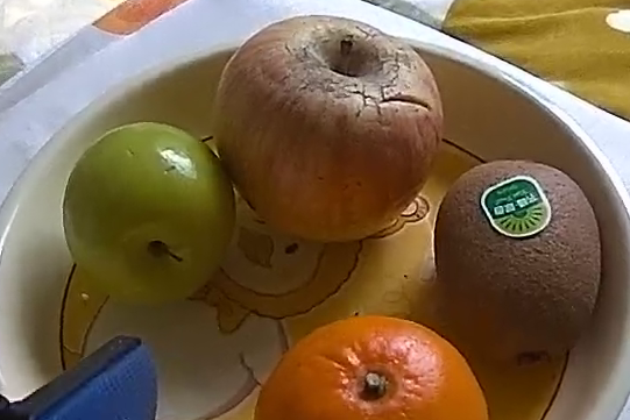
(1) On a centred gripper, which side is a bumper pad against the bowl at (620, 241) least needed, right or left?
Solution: left
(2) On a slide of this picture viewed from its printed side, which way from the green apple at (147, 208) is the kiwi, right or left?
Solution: right
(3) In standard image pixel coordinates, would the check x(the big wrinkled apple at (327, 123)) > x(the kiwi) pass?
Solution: no
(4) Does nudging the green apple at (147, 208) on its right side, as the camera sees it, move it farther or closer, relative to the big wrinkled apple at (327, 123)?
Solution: farther
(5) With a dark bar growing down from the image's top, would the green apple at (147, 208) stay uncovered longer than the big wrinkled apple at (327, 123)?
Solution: yes
